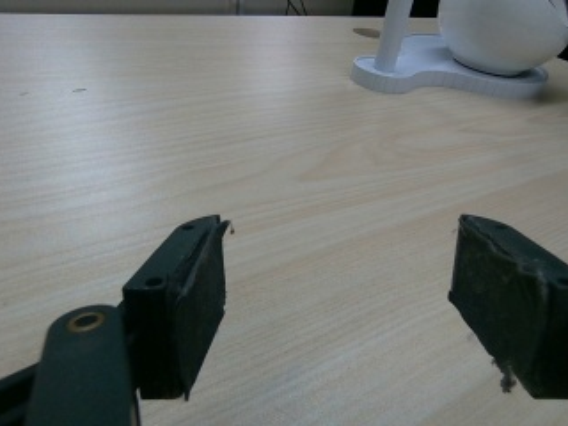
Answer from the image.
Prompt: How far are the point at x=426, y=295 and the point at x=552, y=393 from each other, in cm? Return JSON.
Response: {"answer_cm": 9.6}

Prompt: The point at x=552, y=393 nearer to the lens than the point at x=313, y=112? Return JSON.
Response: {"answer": true}

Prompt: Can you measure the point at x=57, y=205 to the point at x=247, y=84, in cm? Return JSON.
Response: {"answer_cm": 18.6}

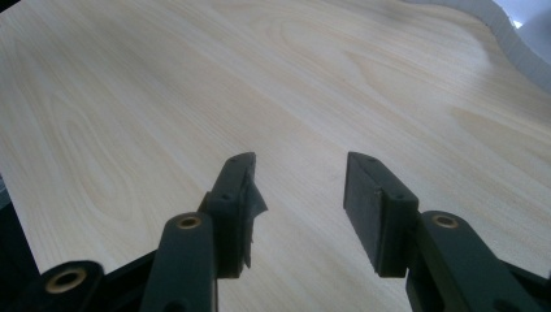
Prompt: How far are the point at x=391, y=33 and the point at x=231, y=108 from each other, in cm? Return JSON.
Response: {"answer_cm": 13.7}

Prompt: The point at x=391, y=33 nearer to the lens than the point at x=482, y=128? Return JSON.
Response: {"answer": false}

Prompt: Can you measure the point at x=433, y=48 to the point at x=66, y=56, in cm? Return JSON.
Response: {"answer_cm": 35.1}

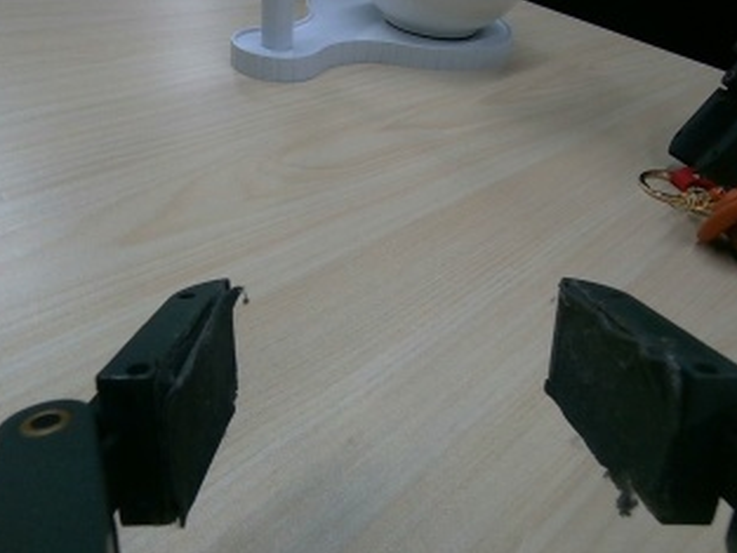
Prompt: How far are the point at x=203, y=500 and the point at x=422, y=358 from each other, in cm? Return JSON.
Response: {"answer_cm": 7.8}

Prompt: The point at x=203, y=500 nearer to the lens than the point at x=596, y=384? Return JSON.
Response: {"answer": false}

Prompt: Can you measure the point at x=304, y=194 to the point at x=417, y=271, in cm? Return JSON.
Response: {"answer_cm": 6.6}

